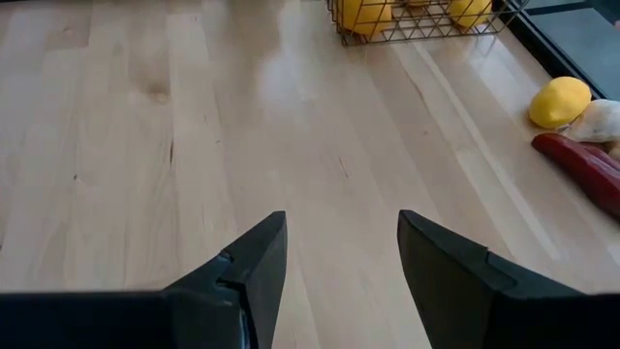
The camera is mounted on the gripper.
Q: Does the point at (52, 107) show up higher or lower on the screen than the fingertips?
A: higher
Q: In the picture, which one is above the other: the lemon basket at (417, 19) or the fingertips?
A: the lemon basket at (417, 19)
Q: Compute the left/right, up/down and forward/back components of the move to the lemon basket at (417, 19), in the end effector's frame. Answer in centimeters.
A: right 14 cm, up 11 cm and forward 40 cm
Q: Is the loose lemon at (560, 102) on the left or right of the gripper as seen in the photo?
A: right
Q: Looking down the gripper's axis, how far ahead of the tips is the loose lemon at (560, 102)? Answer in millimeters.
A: around 240 mm
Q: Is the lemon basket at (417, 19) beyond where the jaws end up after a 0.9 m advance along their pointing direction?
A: no
